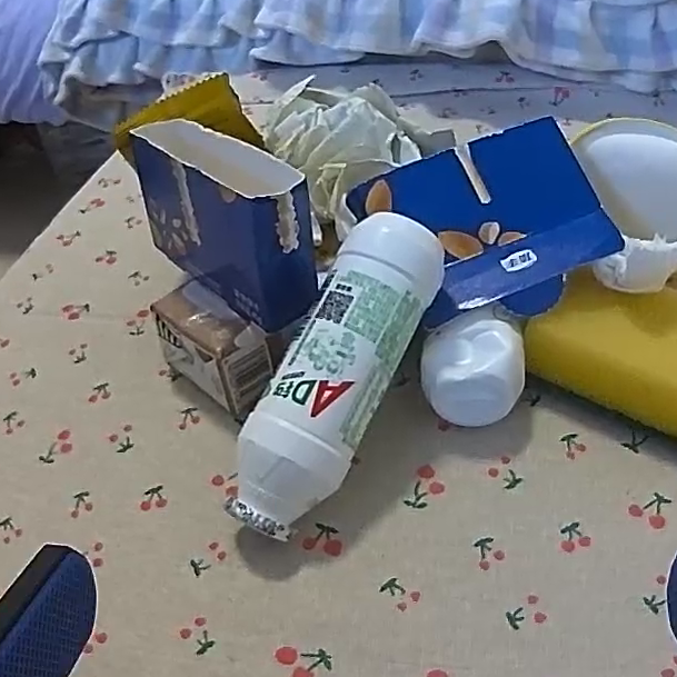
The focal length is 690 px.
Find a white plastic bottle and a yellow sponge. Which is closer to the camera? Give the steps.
White plastic bottle: at (341, 368), depth ≈ 21.8 cm
Yellow sponge: at (643, 356), depth ≈ 24.1 cm
Depths: 21.8 < 24.1
Answer: white plastic bottle
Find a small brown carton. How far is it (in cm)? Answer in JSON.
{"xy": [209, 344], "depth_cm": 25.2}
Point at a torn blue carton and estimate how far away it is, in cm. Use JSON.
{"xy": [230, 229], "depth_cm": 22.9}
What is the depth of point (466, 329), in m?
0.252
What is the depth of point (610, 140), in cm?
28.9
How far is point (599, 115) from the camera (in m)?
0.463
